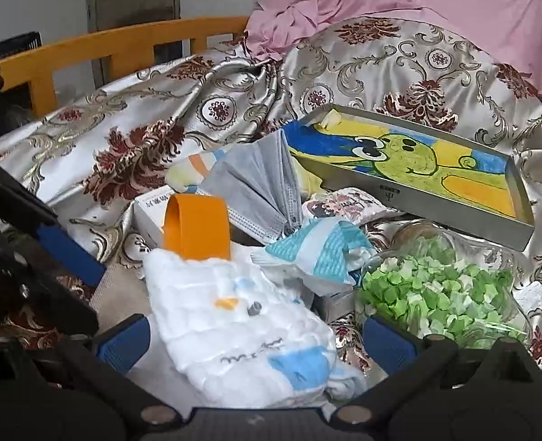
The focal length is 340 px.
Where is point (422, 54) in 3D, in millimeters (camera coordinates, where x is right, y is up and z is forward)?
(328, 360, 605)

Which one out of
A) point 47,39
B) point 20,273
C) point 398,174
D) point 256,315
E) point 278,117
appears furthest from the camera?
point 47,39

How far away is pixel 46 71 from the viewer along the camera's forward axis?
1.547 feet

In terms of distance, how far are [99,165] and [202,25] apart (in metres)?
0.61

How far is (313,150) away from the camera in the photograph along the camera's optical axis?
1.616 ft

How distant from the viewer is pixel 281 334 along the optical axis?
6.67 inches

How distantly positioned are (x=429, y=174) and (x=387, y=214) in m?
0.15

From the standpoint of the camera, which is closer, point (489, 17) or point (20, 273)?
point (20, 273)

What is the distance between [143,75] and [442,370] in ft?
2.33

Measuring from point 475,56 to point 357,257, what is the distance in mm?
662

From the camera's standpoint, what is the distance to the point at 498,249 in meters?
0.31

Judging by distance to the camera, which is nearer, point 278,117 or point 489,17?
point 278,117

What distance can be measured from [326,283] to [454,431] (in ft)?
0.57

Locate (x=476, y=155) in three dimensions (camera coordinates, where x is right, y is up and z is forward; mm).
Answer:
(354, 115, 491)

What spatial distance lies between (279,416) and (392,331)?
7.6 cm

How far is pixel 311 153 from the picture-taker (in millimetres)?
486

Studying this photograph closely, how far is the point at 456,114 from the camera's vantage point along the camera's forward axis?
21.40 inches

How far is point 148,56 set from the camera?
2.195 feet

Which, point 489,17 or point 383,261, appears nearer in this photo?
point 383,261

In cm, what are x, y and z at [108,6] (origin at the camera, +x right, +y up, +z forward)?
(-99.8, 137.1, 160.9)

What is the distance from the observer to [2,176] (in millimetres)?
174

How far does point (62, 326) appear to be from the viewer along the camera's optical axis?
0.412 feet

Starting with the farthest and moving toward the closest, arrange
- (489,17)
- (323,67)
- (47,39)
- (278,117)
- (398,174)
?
(47,39)
(489,17)
(323,67)
(278,117)
(398,174)
